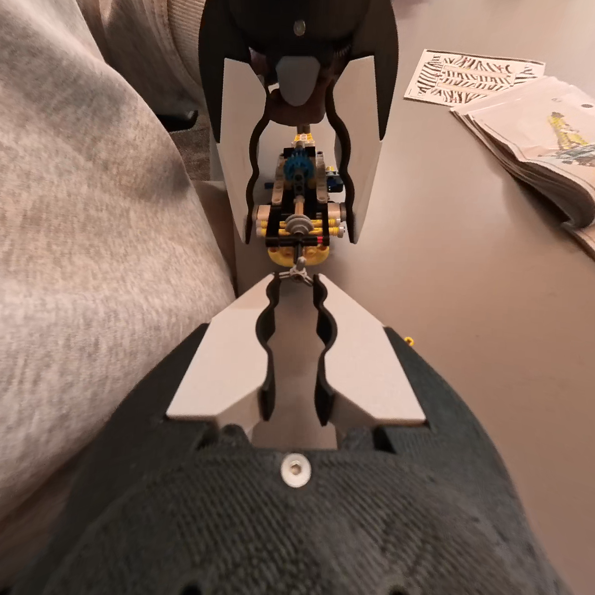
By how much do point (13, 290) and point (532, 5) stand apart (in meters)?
0.655

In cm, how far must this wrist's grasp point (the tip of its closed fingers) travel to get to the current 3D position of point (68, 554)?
13.1

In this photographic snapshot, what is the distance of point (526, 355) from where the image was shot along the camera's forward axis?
19.5 centimetres

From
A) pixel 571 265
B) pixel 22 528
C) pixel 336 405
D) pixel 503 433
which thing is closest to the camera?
pixel 336 405

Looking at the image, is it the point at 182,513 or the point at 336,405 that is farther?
the point at 336,405

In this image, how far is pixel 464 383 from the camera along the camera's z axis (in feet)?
0.632

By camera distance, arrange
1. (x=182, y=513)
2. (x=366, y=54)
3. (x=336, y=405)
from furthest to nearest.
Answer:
(x=366, y=54) > (x=336, y=405) > (x=182, y=513)

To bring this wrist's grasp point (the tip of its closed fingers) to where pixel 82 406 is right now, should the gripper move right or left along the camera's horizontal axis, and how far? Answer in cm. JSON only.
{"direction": "left", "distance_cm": 7.8}

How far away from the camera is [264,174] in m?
0.289

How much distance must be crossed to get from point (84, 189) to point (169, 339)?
9.9 cm

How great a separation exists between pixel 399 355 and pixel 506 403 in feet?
0.559

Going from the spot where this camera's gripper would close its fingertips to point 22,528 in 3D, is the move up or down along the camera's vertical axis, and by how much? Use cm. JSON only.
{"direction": "down", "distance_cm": 10.7}

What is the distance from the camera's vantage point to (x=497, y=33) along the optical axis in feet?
1.112

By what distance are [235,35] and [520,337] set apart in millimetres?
279

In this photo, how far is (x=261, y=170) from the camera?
0.293 meters

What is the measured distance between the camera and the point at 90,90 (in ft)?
0.485

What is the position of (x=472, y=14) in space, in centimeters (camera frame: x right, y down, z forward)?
(25.2, -40.8, 36.0)

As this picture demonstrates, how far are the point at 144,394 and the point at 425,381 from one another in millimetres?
79

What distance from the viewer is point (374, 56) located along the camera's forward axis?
0.441 feet

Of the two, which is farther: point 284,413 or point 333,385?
point 284,413

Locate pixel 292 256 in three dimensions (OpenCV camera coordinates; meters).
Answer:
(-0.003, -0.028, 0.171)

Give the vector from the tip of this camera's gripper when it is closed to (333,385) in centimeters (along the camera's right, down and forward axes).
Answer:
(1.0, 4.0, -8.1)

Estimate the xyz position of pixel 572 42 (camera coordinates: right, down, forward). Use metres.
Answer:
(0.350, -0.324, 0.317)

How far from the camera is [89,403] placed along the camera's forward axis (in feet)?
0.302

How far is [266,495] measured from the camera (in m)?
0.046

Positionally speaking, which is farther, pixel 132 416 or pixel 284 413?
pixel 284 413

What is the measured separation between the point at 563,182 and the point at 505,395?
0.193 metres
